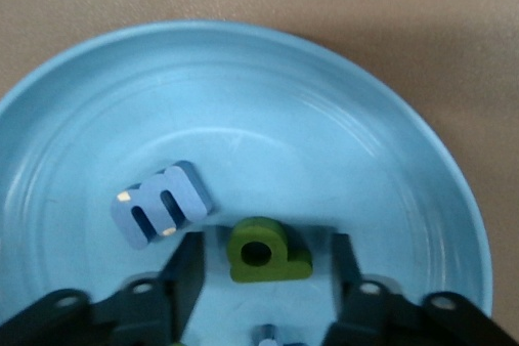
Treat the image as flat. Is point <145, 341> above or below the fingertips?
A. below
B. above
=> A. below
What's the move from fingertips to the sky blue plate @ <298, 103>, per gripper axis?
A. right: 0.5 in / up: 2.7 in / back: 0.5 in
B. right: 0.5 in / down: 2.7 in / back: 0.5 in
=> A. right: 0.5 in / up: 2.7 in / back: 0.5 in
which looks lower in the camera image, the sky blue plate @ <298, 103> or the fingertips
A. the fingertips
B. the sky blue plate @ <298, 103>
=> A. the fingertips
